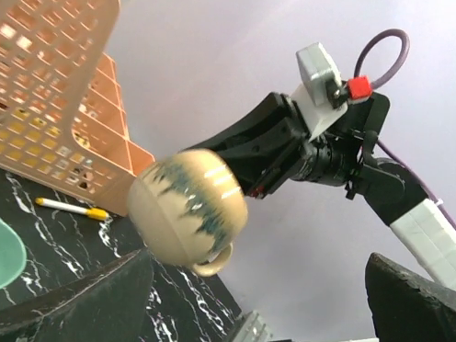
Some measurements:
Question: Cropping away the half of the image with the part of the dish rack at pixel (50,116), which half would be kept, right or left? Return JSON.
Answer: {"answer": "right"}

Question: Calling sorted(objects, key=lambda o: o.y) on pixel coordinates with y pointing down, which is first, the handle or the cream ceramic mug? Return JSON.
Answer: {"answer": "the cream ceramic mug"}

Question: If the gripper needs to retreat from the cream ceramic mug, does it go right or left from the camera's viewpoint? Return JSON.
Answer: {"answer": "right"}

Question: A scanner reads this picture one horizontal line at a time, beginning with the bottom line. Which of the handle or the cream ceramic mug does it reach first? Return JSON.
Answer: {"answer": "the handle"}

